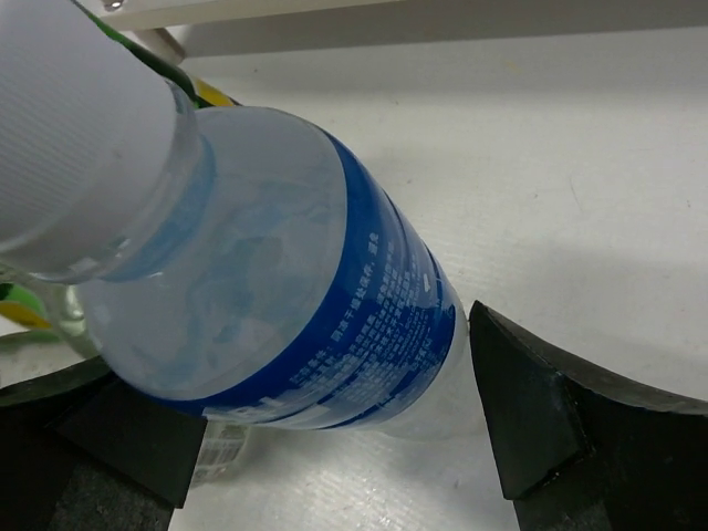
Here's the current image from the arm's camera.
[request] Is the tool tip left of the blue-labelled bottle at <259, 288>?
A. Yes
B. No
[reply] B. No
